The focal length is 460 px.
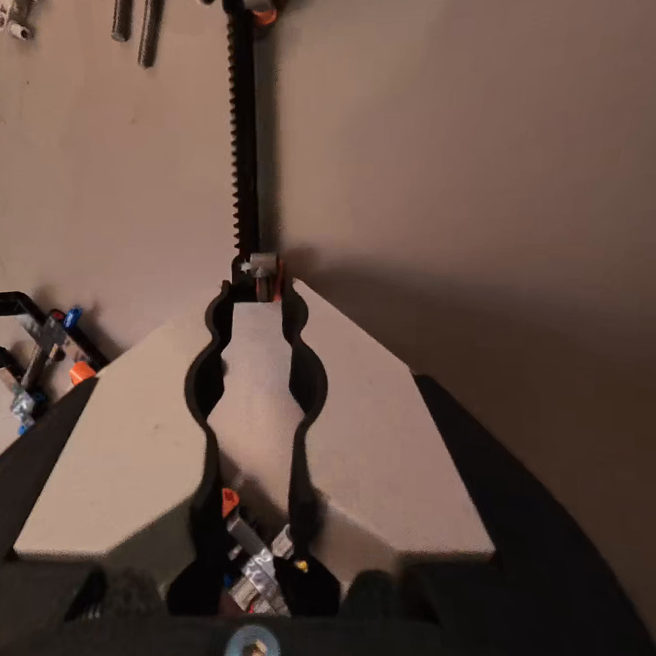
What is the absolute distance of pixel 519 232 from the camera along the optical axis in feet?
0.438

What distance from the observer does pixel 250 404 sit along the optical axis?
162mm

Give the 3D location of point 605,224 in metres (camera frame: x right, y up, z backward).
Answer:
(0.067, 0.026, -0.128)

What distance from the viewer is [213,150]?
16.0cm

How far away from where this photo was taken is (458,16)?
134mm

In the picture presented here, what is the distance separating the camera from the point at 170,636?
4.8 centimetres

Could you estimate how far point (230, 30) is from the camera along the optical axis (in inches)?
5.75

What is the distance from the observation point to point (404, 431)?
0.277ft

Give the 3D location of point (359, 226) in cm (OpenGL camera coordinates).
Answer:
(0.8, 3.1, -14.6)

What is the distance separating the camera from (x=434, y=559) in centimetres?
6.5

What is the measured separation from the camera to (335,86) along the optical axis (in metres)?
0.146
